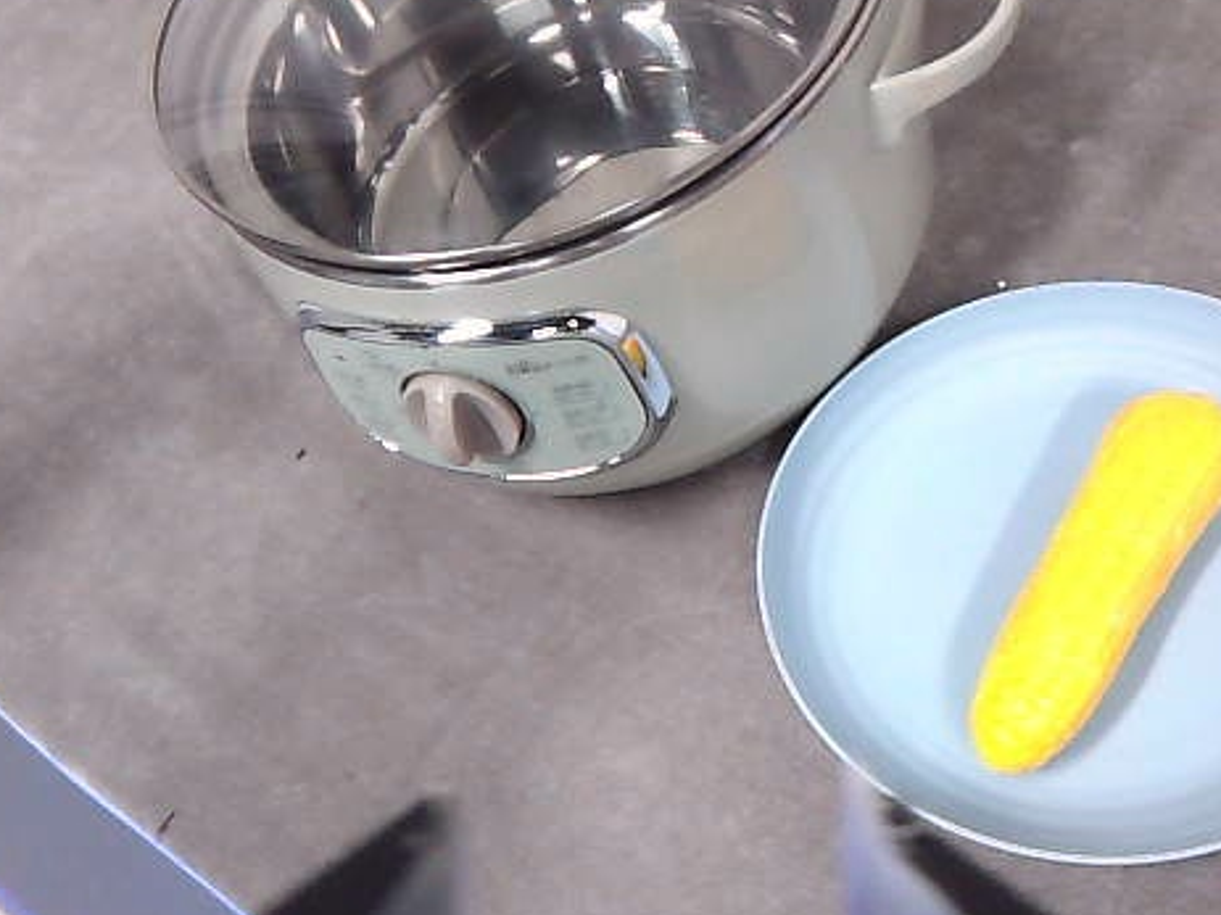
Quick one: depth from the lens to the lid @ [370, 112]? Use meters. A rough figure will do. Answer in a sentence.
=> The distance between the lens and the lid @ [370, 112] is 0.45 meters.
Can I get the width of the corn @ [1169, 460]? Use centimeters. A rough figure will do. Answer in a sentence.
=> Side to side, the width of the corn @ [1169, 460] is about 3 centimeters.
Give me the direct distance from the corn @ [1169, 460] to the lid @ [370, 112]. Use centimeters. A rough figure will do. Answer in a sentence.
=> As the crow flies, the corn @ [1169, 460] to the lid @ [370, 112] is 31 centimeters.
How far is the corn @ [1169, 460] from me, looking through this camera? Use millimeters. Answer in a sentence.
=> In camera coordinates, the corn @ [1169, 460] has a depth of 357 millimeters.
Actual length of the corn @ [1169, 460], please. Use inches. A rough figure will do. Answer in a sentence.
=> In the real world, the longest dimension of the corn @ [1169, 460] is about 5 inches.
